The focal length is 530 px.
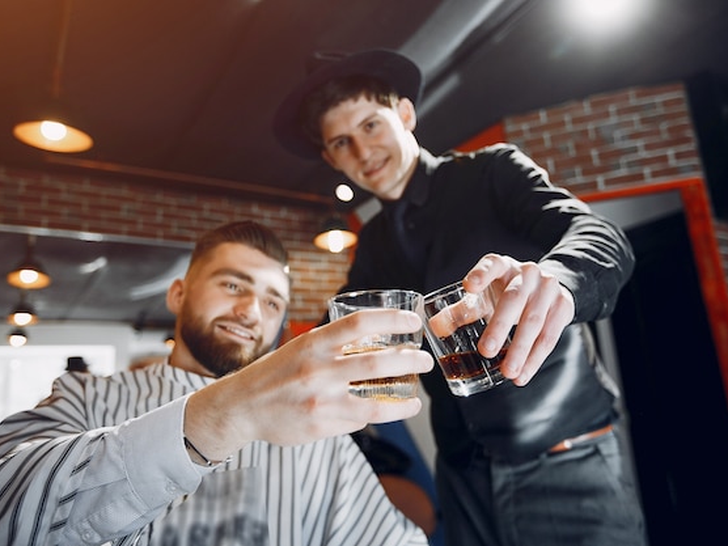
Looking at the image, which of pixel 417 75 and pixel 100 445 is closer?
pixel 100 445

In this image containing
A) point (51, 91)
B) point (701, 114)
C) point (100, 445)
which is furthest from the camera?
point (701, 114)

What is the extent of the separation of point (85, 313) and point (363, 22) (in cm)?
198

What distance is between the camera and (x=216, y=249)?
1416 mm

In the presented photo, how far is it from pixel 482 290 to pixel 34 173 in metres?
3.76

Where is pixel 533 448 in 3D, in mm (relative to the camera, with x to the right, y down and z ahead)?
(323, 334, 997)

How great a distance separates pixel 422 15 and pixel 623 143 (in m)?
1.25

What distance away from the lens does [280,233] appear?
165 centimetres

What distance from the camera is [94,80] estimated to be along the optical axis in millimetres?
2815

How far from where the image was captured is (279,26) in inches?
101

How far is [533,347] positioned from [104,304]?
284 cm

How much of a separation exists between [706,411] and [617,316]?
27.3 inches

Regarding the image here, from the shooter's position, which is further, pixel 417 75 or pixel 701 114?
pixel 701 114

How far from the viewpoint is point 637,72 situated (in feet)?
9.31

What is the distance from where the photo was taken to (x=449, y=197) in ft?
3.34

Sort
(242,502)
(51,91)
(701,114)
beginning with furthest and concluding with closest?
(701,114) > (51,91) > (242,502)

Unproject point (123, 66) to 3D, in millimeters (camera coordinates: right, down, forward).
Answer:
(-1237, -1066, 2739)

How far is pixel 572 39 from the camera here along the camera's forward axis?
2643 mm

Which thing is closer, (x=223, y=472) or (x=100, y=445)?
(x=100, y=445)

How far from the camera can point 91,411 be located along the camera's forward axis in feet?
3.37

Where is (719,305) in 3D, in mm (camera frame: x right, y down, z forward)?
(1896, 174, 2769)

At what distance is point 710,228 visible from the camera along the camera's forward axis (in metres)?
2.86

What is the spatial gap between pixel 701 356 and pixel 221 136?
3.04 metres
